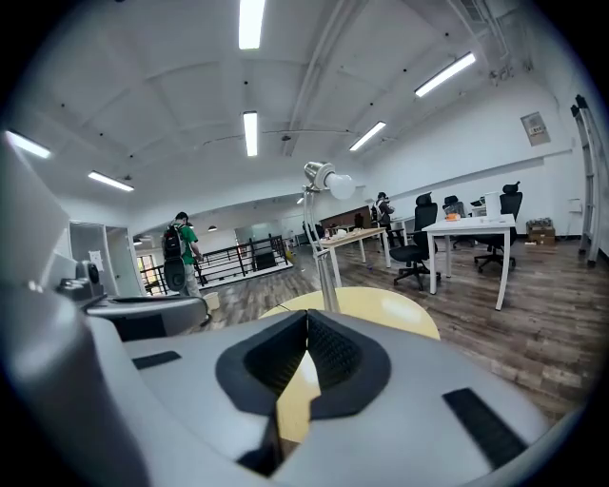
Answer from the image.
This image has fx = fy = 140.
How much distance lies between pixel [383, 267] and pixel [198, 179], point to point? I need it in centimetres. Approximately 515.5 cm.
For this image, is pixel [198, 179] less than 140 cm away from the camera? nope
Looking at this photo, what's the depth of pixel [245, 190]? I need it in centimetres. Roughly 381.9 cm from the viewpoint.
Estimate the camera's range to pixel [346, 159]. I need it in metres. It's about 4.719 m away.
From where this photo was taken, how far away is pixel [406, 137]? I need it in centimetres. Maybe 309.2 cm.
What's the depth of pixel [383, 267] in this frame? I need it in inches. The camera is 100.2 in from pixel [383, 267].
